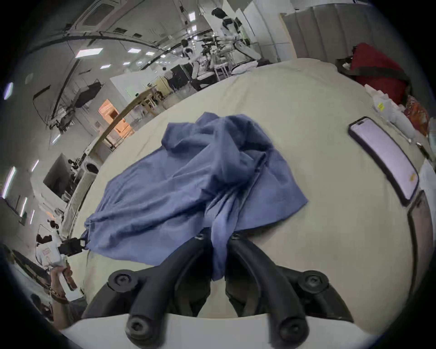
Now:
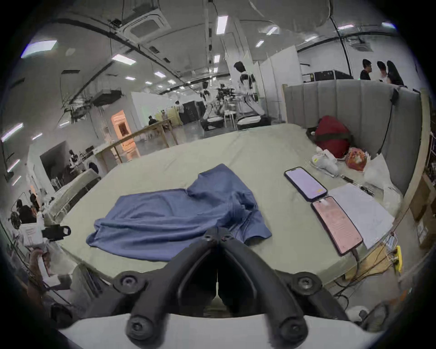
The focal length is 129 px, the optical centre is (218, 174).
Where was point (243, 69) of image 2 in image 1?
[224, 15]
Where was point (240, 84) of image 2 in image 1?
[224, 31]
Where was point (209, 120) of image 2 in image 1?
[199, 78]
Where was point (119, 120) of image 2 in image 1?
[108, 110]
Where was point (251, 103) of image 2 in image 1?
[243, 48]
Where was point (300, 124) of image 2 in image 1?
[320, 57]
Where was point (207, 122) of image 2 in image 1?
[198, 81]
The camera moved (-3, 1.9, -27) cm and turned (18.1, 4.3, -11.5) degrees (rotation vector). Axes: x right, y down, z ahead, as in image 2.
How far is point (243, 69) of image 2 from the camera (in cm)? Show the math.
Same point in image 1: (224, 15)
Lens distortion: too large to triangulate
Depth by eye ≈ 195.0 cm
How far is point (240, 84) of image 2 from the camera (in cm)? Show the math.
Same point in image 1: (224, 31)
Lens distortion: too large to triangulate
Depth by eye ≈ 212.0 cm
